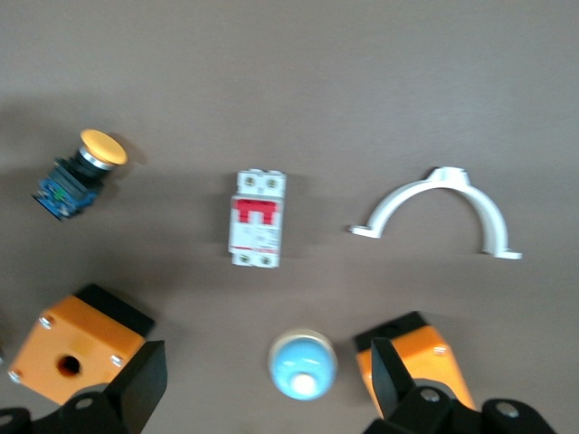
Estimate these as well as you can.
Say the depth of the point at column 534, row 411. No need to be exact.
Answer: The point at column 534, row 411 sits about 0.10m away.
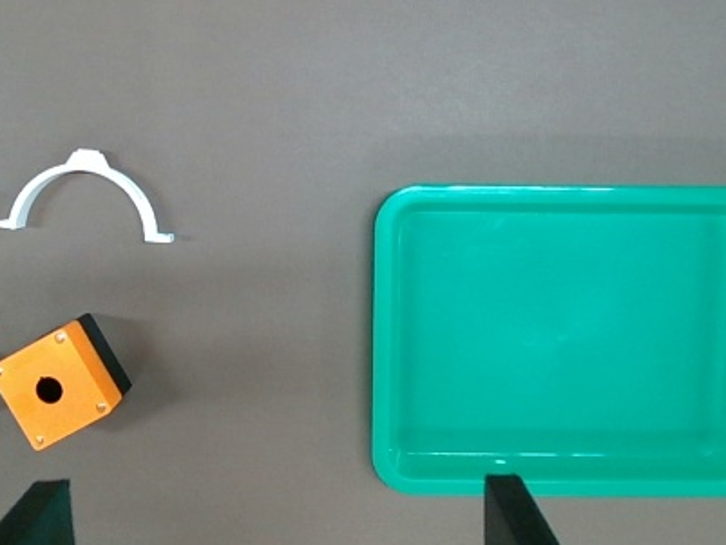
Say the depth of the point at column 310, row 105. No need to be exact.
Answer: The point at column 310, row 105 sits about 0.58m away.
